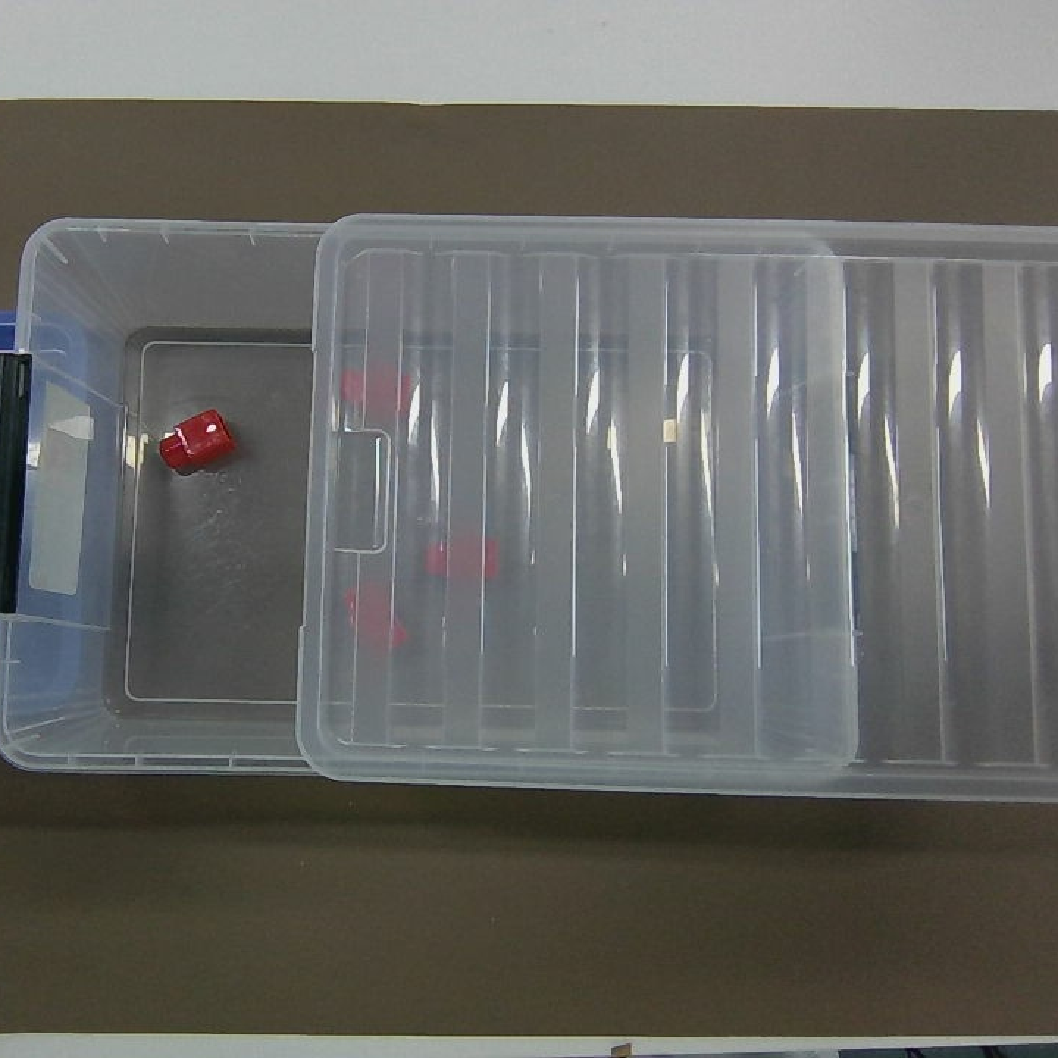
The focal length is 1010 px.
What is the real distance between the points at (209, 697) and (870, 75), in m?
0.805
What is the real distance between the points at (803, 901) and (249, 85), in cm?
84.5
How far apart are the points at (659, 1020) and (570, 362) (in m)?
0.534
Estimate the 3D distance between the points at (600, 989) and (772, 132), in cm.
74.8
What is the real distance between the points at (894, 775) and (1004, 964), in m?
0.305
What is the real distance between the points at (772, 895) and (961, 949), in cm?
15.9
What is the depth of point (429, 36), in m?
0.914
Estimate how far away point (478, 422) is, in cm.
69.3
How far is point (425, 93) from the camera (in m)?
0.900
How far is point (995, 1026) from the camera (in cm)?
81.0
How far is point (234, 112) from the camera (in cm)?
89.1
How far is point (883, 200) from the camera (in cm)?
88.6
